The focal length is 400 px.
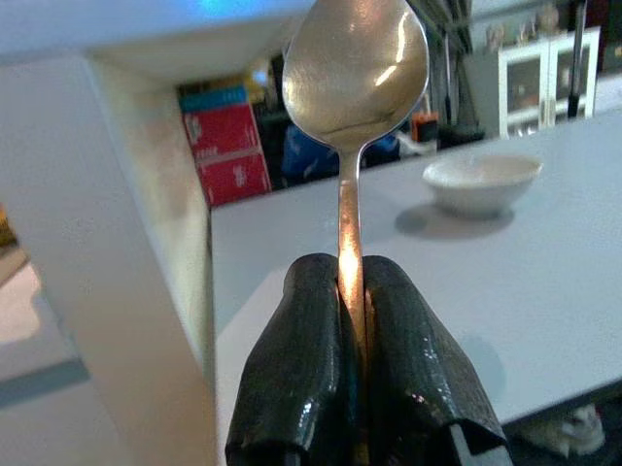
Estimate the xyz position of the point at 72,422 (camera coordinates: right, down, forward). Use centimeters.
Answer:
(-22.4, 17.5, 36.3)

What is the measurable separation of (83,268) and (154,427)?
176 millimetres

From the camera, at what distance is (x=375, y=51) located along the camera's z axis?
123mm

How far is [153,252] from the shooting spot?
1.041 ft

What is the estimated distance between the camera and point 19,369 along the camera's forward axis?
32.7 cm

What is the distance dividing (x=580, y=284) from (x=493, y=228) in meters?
0.151

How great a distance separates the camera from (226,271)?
0.535 metres

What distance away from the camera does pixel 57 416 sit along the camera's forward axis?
35.8 centimetres

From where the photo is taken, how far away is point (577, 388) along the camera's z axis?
262 mm

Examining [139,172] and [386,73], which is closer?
[386,73]

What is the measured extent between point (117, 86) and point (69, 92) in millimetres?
70

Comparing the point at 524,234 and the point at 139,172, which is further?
the point at 524,234

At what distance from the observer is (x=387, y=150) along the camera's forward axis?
977mm

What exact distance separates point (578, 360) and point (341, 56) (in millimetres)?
281

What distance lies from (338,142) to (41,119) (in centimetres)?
24.9

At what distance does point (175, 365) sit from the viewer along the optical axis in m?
0.357

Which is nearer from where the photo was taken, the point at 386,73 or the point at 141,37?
the point at 386,73

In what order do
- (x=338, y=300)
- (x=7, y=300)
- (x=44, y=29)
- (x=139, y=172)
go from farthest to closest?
(x=7, y=300) → (x=139, y=172) → (x=44, y=29) → (x=338, y=300)

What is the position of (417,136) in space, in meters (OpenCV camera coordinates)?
(0.258, -0.247, 1.000)

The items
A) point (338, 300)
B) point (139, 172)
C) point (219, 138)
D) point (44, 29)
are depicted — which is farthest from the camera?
point (219, 138)

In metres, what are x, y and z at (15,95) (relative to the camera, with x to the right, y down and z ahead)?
(-0.201, -0.093, 0.262)

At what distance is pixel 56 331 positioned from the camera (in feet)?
1.059
